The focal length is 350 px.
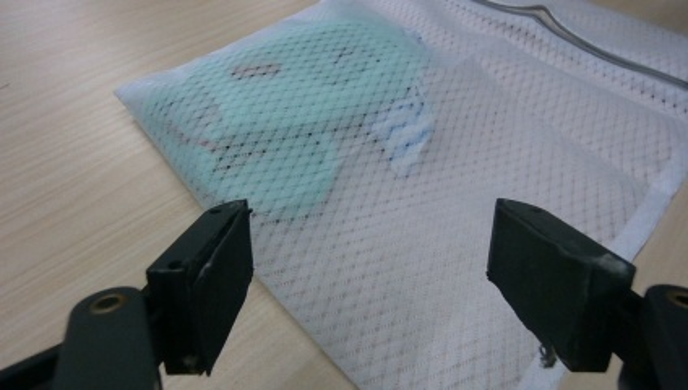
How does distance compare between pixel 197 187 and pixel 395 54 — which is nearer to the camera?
pixel 197 187

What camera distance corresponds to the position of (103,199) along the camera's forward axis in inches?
7.54

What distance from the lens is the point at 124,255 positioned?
173 mm

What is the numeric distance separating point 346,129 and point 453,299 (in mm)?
111

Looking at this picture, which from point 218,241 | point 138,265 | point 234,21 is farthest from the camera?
point 234,21

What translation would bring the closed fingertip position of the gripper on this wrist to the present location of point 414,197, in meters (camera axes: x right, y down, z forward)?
(0.030, -0.006, 0.084)

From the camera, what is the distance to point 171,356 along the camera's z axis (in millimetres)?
68

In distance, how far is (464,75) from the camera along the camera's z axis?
252 mm

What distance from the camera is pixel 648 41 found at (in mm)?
287

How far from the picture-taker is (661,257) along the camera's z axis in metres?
0.183

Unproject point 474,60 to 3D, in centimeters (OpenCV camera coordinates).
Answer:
(9.8, -10.1, 26.3)

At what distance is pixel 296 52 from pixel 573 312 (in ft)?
0.719

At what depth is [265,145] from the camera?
0.198 m

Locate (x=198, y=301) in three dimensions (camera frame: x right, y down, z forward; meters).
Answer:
(-0.028, 0.020, 0.067)

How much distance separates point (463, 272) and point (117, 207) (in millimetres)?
185

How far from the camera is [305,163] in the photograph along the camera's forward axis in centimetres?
19.8

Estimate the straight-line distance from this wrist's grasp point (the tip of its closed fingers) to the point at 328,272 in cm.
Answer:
6.7

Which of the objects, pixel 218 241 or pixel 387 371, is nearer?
pixel 218 241

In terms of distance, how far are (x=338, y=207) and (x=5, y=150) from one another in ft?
0.664

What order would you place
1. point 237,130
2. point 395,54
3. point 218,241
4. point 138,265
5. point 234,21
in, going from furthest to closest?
1. point 234,21
2. point 395,54
3. point 237,130
4. point 138,265
5. point 218,241

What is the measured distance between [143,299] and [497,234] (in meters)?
0.082

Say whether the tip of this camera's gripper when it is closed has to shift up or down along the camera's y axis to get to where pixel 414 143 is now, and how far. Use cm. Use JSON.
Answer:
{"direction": "up", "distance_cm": 3.9}

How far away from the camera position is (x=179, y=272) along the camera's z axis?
64mm

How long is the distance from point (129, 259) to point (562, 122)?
0.271 meters

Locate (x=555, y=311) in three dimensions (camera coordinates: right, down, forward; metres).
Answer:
(0.044, 0.024, 0.073)

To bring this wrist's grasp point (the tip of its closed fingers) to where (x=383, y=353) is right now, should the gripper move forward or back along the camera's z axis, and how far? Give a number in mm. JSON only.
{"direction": "forward", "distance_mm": 38}
